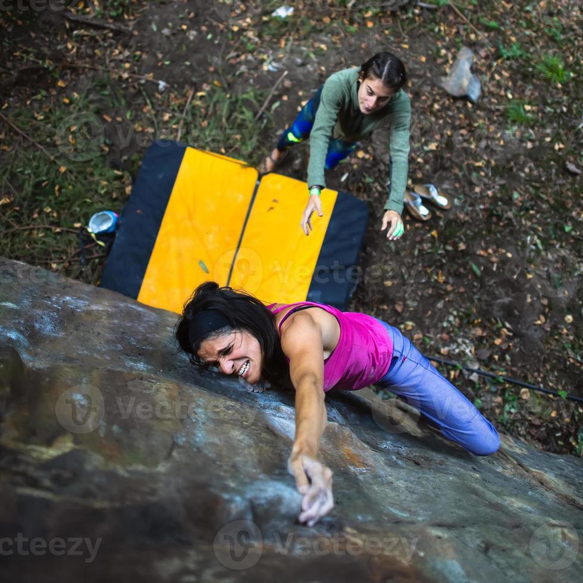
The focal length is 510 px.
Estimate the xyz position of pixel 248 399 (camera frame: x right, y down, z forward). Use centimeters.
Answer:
(-20, 50, 236)

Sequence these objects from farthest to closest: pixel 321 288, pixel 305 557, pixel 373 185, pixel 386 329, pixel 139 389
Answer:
pixel 373 185
pixel 321 288
pixel 386 329
pixel 139 389
pixel 305 557

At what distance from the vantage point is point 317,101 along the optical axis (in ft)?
10.8

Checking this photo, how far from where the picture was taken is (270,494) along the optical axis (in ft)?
5.29

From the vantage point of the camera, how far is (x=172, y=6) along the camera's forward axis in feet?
16.1

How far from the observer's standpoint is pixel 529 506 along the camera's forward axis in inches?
85.0

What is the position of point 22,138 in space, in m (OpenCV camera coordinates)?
(-2.34, -1.33, 4.40)

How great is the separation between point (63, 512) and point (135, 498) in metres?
0.19

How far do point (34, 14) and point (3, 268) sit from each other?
3353 mm

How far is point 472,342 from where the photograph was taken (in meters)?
4.03

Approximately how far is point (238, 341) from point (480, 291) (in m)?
2.81

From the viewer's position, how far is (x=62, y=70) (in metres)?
4.65

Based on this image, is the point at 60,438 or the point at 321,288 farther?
the point at 321,288

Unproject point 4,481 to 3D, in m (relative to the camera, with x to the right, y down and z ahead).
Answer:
(-0.78, 0.52, 1.38)

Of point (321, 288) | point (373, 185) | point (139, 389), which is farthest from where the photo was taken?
point (373, 185)

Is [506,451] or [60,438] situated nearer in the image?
[60,438]

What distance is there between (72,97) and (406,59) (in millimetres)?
3141

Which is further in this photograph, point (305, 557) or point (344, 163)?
point (344, 163)

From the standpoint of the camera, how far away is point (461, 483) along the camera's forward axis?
7.26 feet

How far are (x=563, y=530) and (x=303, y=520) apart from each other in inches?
44.1

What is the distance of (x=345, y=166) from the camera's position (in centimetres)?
441

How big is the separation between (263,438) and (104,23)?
4.55 m

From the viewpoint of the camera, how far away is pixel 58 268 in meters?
4.04
